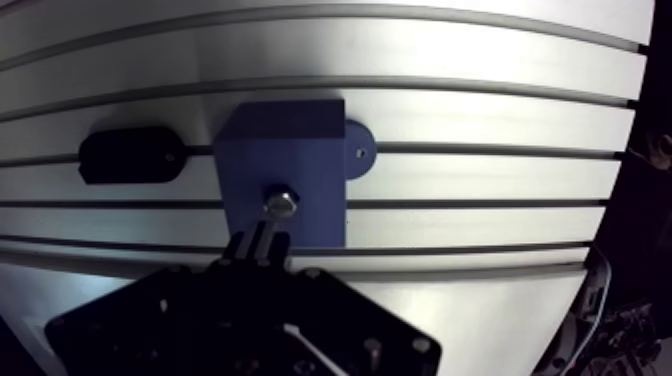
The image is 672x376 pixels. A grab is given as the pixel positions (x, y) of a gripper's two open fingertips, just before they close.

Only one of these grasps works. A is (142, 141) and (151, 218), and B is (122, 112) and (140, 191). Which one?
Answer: B

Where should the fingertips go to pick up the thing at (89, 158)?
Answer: [[123, 119], [137, 185]]

